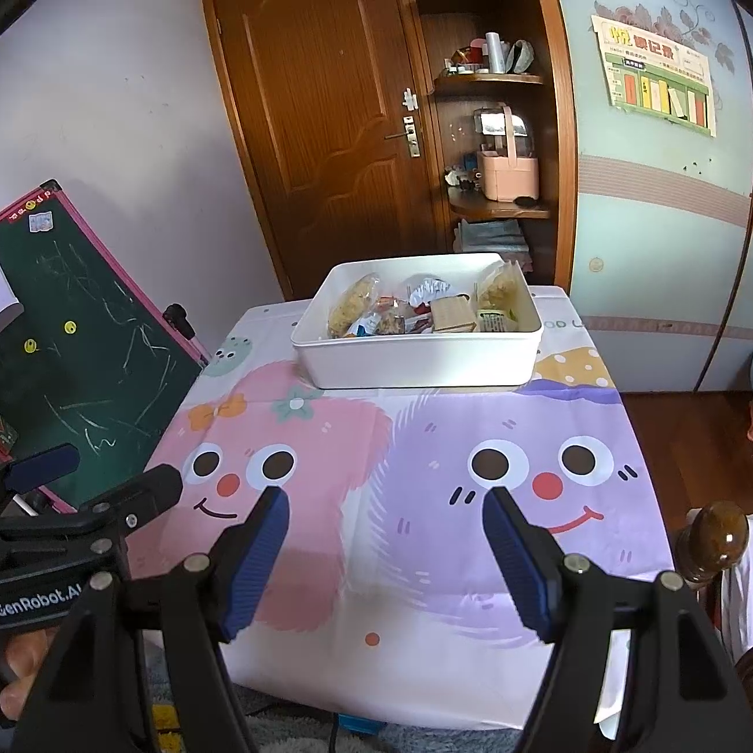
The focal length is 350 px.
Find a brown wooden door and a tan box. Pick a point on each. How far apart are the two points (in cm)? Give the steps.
Brown wooden door: pixel (338, 127), depth ~ 120.1 cm
Tan box: pixel (449, 317), depth ~ 45.1 cm
Gap in the image plane ~ 111.4 cm
Depth gap = 120.1 - 45.1 = 75.0 cm
Straight-line distance = sqrt(gap in the image plane**2 + depth gap**2) = sqrt(111.4**2 + 75.0**2) = 134.3 cm
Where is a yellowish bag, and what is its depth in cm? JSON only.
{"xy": [351, 304], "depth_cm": 51.6}
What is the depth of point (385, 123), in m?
1.168
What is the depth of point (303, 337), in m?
0.474
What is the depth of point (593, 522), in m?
0.290
